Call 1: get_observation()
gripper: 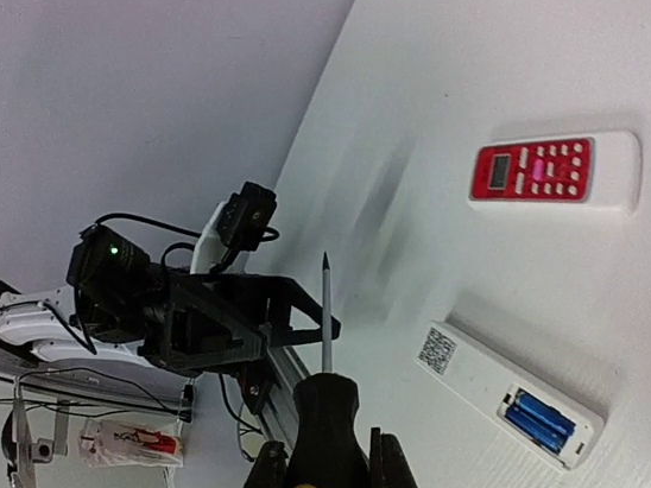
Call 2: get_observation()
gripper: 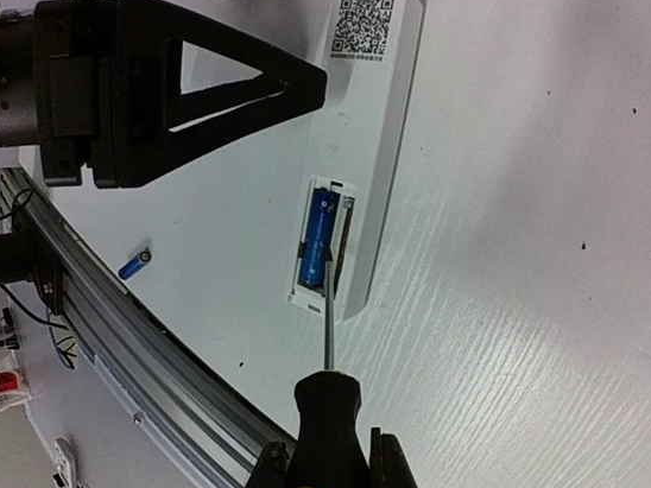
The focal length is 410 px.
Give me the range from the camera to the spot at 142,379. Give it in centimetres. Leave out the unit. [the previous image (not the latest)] 72
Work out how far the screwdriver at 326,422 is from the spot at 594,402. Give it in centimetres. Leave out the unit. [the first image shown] 19
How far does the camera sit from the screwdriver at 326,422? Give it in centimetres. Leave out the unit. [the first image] 9
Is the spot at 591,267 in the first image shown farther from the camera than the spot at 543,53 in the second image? Yes.
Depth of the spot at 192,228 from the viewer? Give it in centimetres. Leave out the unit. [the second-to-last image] 67
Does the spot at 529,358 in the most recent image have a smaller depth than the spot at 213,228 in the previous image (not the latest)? Yes.
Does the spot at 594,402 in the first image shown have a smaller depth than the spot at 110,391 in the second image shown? Yes.
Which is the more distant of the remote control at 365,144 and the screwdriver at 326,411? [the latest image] remote control
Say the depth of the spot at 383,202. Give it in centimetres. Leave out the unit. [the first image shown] 42
